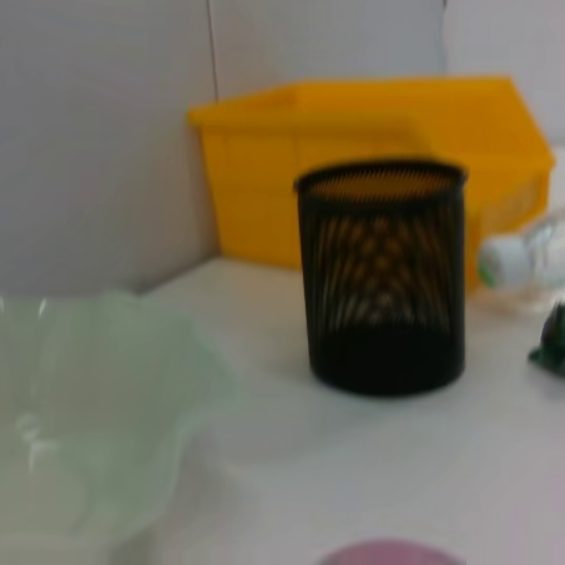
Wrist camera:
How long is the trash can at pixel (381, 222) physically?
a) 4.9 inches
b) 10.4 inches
a
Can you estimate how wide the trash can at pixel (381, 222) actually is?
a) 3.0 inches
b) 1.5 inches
a
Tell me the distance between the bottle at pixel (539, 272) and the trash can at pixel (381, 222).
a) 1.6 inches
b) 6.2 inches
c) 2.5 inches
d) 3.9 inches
b
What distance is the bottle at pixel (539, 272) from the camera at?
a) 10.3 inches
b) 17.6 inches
b
